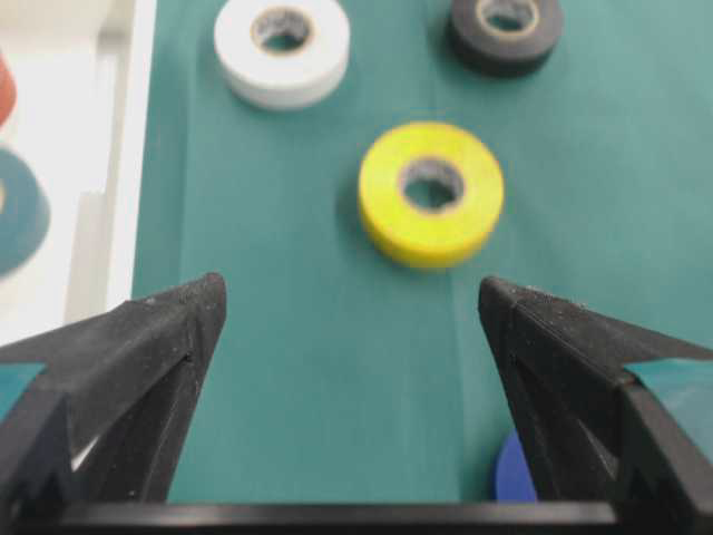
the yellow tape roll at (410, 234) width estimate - 7.2 cm
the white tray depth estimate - 40.0 cm
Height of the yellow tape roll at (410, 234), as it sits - 1.9 cm
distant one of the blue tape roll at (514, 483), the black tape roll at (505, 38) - the black tape roll
